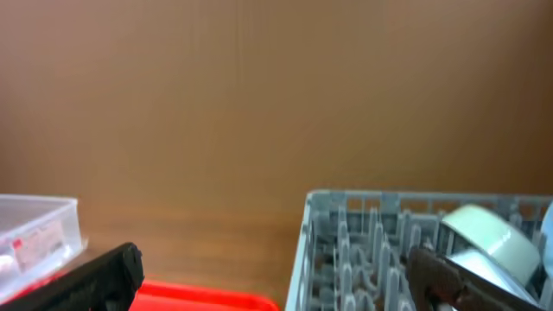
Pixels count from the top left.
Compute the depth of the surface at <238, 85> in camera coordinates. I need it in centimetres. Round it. About 61 cm.
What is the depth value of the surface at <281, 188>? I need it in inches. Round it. About 26 in.
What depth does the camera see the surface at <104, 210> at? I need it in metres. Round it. About 0.74 m.
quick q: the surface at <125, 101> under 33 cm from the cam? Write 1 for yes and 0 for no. 0
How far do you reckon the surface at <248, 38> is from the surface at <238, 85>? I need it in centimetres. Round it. About 10 cm.
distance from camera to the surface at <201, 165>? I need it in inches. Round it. About 27 in.
